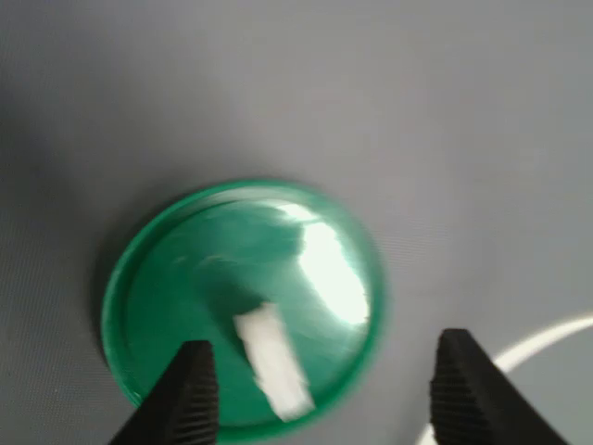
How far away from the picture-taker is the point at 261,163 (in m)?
0.161

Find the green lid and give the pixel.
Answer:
(186, 279)

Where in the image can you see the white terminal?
(271, 360)
